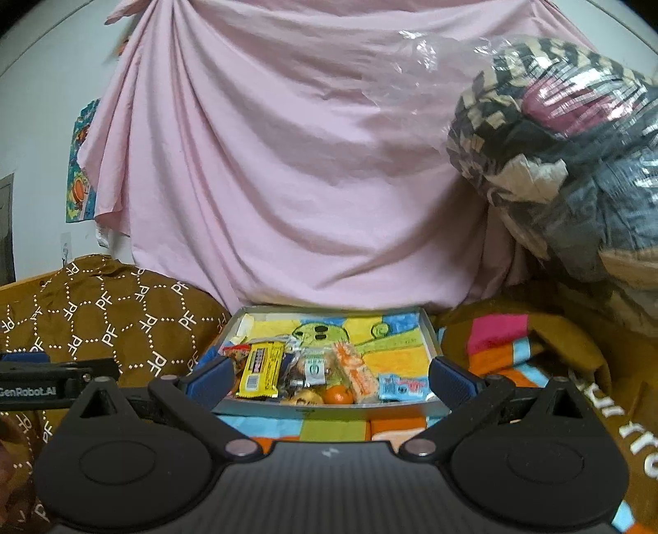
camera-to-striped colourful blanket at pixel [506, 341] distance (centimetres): 34.8
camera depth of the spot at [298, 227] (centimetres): 55.3
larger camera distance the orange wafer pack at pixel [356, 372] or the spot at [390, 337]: spot at [390, 337]
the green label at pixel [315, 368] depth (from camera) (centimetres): 38.6
